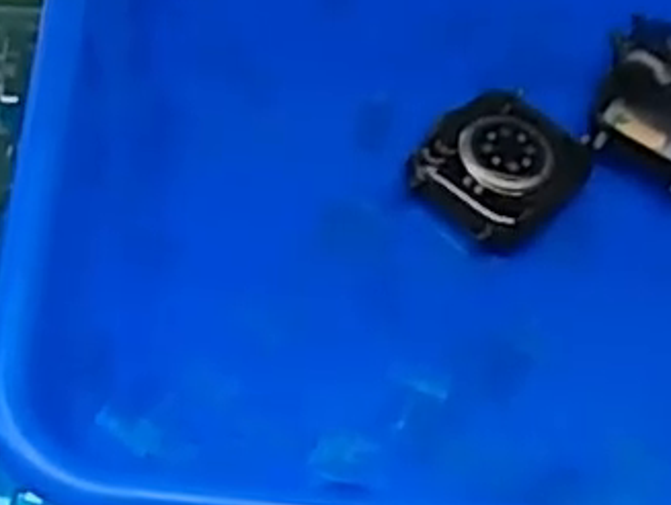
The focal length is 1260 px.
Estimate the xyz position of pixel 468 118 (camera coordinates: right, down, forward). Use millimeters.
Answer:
(34, -35, 333)

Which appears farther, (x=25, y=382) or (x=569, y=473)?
(x=569, y=473)

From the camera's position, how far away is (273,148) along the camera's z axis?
0.330 m

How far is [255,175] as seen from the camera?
0.323 meters

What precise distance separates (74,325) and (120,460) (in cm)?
3.4

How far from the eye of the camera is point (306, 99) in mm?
342

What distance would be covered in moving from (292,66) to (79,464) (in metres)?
0.142

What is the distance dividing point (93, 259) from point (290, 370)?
2.08 inches

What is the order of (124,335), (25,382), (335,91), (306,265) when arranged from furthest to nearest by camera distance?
1. (335,91)
2. (306,265)
3. (124,335)
4. (25,382)

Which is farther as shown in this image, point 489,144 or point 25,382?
point 489,144

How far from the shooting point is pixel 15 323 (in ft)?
0.853

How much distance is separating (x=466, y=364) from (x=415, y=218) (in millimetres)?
42

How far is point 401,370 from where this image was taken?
11.87 inches

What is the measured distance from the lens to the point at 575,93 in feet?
1.155

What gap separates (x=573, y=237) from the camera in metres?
0.330

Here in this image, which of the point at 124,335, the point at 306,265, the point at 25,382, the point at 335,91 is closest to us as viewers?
the point at 25,382

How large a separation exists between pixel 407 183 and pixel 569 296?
0.049 m

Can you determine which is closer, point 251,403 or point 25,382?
point 25,382

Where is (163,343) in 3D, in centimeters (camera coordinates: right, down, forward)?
(-3.9, 2.1, 28.6)

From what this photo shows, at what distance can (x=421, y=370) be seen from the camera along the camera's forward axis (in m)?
0.302

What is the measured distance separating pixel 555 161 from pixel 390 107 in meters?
0.046

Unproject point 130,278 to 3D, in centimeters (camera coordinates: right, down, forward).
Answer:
(-4.8, 0.6, 29.2)

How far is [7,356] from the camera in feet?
0.837
